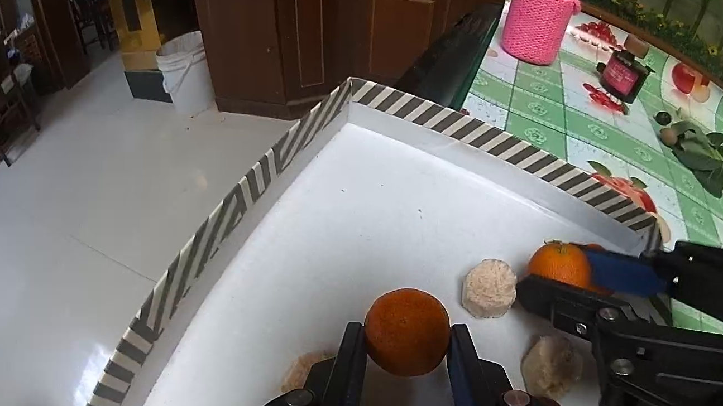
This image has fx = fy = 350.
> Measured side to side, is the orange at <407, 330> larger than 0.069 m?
no
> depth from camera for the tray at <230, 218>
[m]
The camera is 0.137 m from the tray at <230, 218>.
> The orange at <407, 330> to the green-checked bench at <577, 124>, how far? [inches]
Around 11.6 in.
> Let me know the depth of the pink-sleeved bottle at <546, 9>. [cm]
That's 29.5 cm.
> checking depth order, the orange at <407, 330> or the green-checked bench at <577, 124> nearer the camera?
The orange sits closer.
